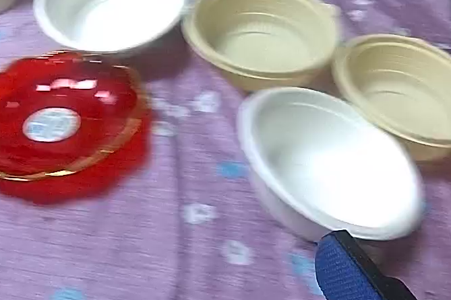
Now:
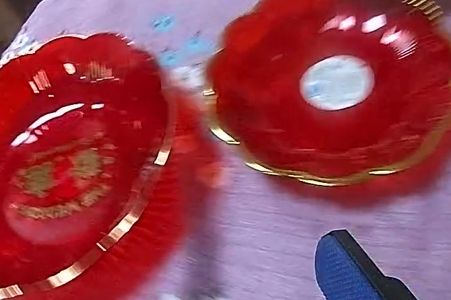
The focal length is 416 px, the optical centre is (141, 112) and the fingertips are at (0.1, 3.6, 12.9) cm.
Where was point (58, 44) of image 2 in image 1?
out of view
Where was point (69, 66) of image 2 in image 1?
out of view
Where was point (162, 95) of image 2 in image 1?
out of view
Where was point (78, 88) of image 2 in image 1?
out of view
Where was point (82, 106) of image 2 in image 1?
out of view
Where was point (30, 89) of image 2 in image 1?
out of view
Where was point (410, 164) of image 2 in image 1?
[74, 172]
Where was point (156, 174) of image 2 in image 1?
out of view
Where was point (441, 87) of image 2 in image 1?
[120, 124]
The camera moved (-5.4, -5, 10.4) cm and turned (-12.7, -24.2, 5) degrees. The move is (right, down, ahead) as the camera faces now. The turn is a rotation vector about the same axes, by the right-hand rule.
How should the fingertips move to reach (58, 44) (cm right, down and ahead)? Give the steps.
In image 1: out of view, so can't triangulate
Estimated depth ≈ 32.0 cm
Right of the camera = (x - centre x) · depth / focal length = (58 - 141) · 32.0 / 416 = -6.4 cm
Down from the camera = (y - centre y) · depth / focal length = (44 - 112) · 32.0 / 416 = -5.2 cm
From the fingertips = (right, down, depth) - fingertips = (-6.4, -5.2, 32.0) - (0.1, 3.6, 12.9) = (-6.5, -8.8, 19.1) cm
Is that point where the fingertips would close? no
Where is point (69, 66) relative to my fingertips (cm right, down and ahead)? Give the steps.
In image 1: out of view, so can't triangulate
Estimated depth ≈ 31.9 cm
Right of the camera = (x - centre x) · depth / focal length = (69 - 141) · 31.9 / 416 = -5.5 cm
Down from the camera = (y - centre y) · depth / focal length = (66 - 112) · 31.9 / 416 = -3.5 cm
From the fingertips = (right, down, depth) - fingertips = (-5.5, -3.5, 31.9) - (0.1, 3.6, 12.9) = (-5.6, -7.1, 19.0) cm
Is that point where the fingertips would close? no
